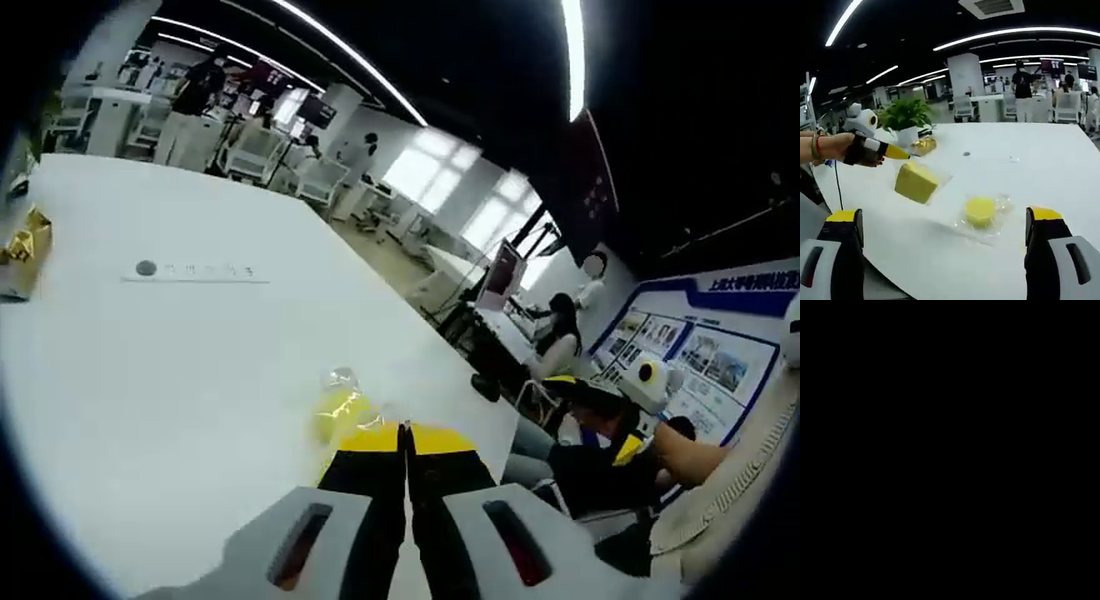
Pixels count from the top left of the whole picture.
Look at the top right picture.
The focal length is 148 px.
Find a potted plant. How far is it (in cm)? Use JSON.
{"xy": [904, 117], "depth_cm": 88.4}
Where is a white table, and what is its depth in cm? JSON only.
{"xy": [1054, 169], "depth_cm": 43.0}
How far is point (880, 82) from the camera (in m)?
5.390
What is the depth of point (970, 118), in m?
3.572
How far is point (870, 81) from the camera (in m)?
5.200
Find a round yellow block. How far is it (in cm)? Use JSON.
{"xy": [980, 210], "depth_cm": 32.4}
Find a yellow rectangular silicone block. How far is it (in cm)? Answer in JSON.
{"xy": [916, 182], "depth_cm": 29.0}
